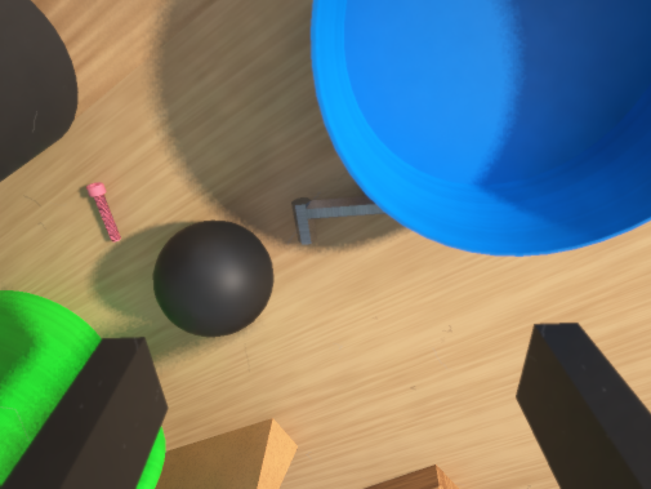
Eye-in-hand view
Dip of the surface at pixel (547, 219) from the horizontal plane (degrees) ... 84
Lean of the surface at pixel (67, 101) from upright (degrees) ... 7
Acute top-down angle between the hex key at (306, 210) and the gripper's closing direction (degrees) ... 4
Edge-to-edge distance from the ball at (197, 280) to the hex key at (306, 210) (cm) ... 1.3
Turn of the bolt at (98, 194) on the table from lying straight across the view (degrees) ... 84
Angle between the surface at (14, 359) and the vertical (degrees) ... 5
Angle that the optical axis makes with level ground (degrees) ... 59
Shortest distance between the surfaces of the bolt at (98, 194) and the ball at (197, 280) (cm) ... 2.7
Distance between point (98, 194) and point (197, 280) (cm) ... 6.1
